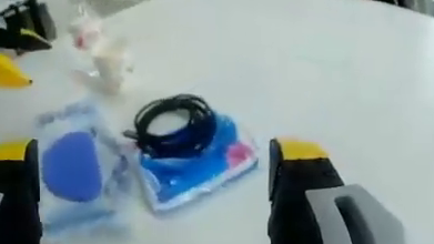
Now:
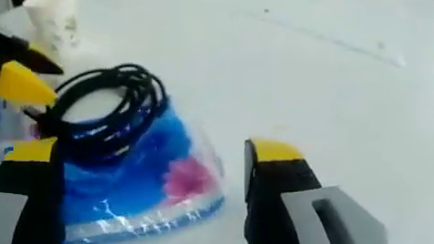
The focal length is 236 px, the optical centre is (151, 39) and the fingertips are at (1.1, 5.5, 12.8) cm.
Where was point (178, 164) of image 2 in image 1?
[232, 147]
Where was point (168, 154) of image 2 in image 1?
[226, 142]
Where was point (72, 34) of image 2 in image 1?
[131, 74]
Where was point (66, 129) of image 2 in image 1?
[156, 140]
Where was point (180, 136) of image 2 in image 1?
[232, 132]
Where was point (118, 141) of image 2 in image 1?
[192, 141]
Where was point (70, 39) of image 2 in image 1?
[129, 77]
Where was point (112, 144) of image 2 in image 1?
[190, 144]
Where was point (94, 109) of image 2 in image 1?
[168, 125]
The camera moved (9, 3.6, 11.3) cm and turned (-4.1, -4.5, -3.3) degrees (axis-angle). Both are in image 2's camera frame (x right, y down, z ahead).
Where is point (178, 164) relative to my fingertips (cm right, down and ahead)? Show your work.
In image 1: (232, 147)
Lens distortion: too large to triangulate
Depth by eye ≈ 13.1 cm
Right of the camera ≈ 1.7 cm
Down from the camera ≈ 7.8 cm
From the fingertips = (right, down, depth) - fingertips = (1.7, 7.8, 13.1) - (1.1, 5.5, 12.8) = (0.6, 2.3, 0.3) cm
Would the fingertips close on that exact spot? no
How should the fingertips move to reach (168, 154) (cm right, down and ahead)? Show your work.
In image 1: (226, 142)
Lens distortion: too large to triangulate
Depth by eye ≈ 13.3 cm
Right of the camera ≈ 1.0 cm
Down from the camera ≈ 7.1 cm
From the fingertips = (right, down, depth) - fingertips = (1.0, 7.1, 13.3) - (1.1, 5.5, 12.8) = (-0.1, 1.6, 0.5) cm
Would the fingertips close on that exact spot? maybe
